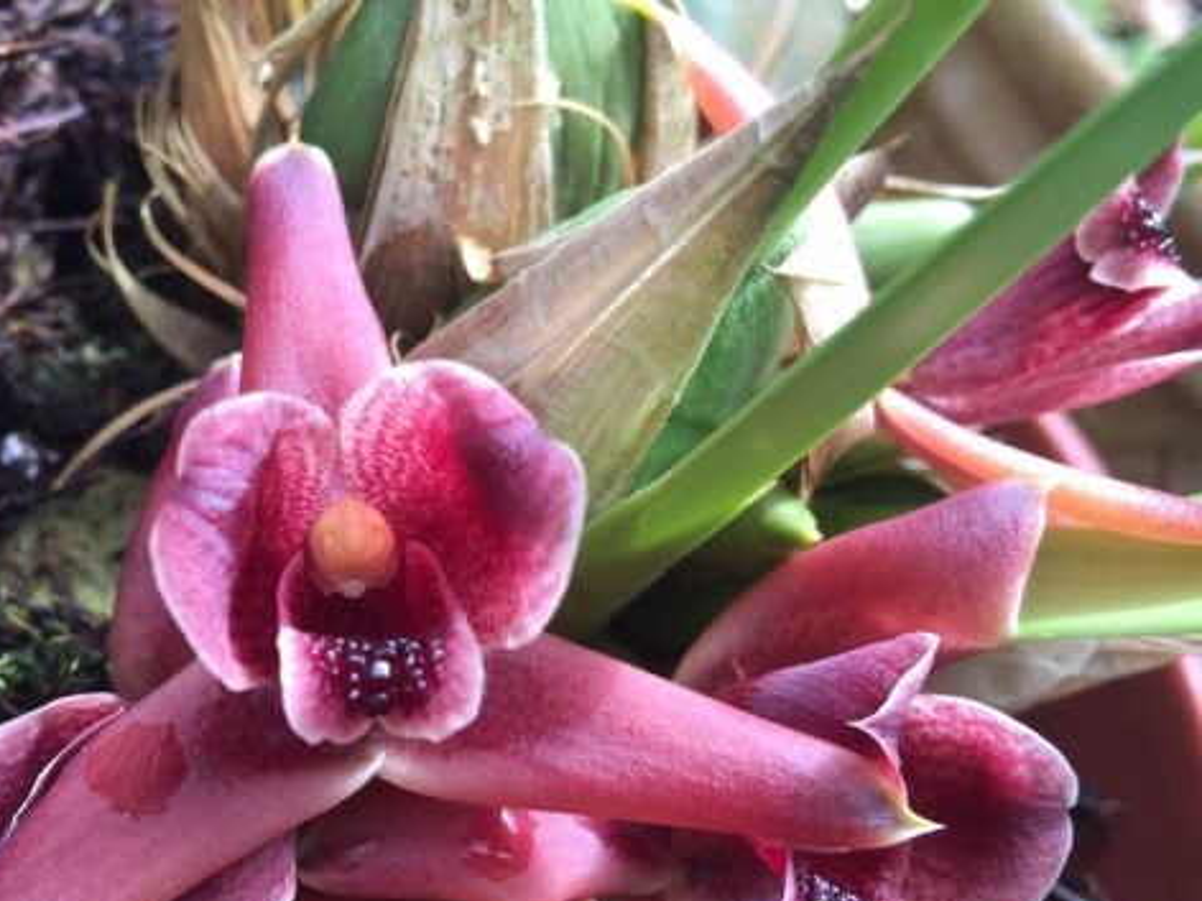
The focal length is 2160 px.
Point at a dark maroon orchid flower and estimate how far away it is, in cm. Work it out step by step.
Pixel: (356, 498)
Edge pixels: (279, 156), (417, 733)
Size in pixels = sqrt((417 - 279)^2 + (733 - 156)^2) = 593 px
Real size ≈ 2.9 cm
Depth = focal length * real size / size in pixels = 2160 * 2.9 / 593 = 10.6 cm
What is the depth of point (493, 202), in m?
0.136
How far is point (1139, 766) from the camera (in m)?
0.151
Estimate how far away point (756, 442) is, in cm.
10.5
